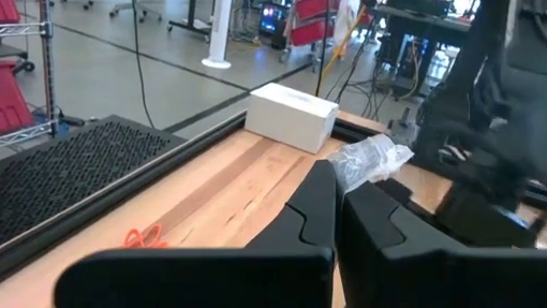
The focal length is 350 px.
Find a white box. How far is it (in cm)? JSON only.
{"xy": [291, 116], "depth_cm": 65.9}
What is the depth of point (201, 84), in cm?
291.0
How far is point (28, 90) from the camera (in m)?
2.187
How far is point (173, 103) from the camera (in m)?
2.445
